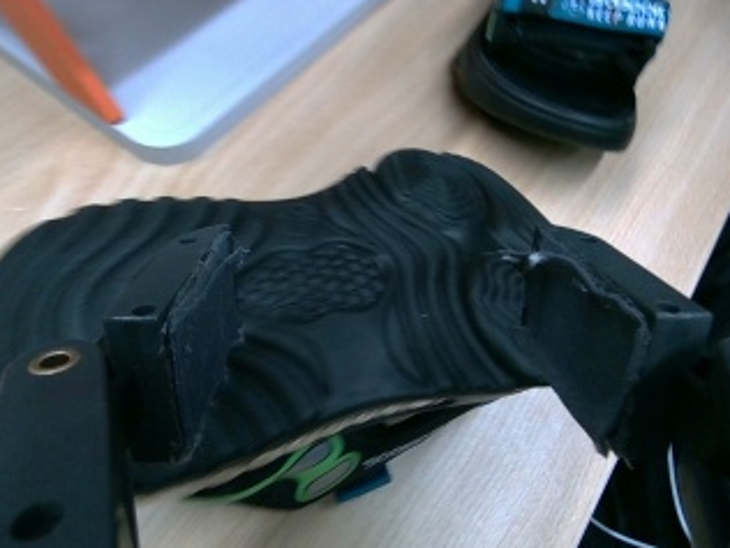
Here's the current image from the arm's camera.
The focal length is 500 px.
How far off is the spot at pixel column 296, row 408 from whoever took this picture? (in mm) 105 mm
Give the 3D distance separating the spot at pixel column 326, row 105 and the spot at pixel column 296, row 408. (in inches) 7.3 in
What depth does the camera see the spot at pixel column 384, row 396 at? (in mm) 125 mm
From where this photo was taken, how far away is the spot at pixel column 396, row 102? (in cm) 25.6 cm
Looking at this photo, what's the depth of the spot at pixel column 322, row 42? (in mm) 263 mm
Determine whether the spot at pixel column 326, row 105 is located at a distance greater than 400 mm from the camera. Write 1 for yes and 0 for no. 0
